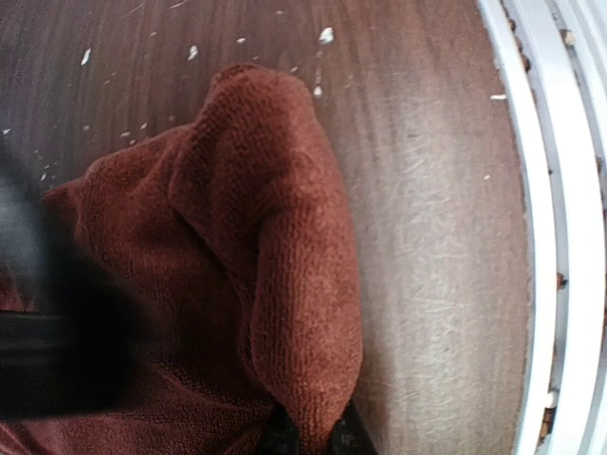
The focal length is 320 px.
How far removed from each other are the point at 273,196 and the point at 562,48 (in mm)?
144

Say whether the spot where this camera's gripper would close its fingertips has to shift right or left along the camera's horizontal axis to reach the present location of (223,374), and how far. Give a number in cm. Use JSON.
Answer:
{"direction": "left", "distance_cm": 3.2}

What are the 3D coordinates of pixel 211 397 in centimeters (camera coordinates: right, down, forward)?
(-3.6, 5.7, 10.0)

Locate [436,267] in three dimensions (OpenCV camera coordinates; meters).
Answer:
(0.042, 0.010, 0.101)

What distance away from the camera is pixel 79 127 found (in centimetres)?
11.1

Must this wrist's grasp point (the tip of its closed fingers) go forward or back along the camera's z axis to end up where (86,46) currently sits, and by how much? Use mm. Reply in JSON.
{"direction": "forward", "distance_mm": 19}

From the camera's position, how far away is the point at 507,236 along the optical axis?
0.324 feet

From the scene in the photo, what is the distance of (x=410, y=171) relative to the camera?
10.2cm

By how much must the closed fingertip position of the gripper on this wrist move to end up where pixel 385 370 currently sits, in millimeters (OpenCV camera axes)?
(24, -7, 8)

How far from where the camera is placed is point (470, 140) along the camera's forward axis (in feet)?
0.33

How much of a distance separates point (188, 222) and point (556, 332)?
141 mm

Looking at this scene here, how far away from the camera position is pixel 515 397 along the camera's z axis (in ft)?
0.32

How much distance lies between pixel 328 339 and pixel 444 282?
4.6 cm

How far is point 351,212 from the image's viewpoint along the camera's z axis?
0.337 ft

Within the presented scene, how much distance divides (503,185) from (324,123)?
67 mm

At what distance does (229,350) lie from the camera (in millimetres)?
102

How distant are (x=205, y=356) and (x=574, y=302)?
5.61 inches

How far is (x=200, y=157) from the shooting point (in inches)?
3.34

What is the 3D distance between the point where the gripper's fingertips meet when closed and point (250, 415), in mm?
24

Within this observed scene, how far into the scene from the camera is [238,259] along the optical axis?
8.9 cm

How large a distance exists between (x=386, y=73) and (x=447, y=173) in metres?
0.04

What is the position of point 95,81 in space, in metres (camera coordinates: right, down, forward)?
(-0.099, -0.071, 0.111)
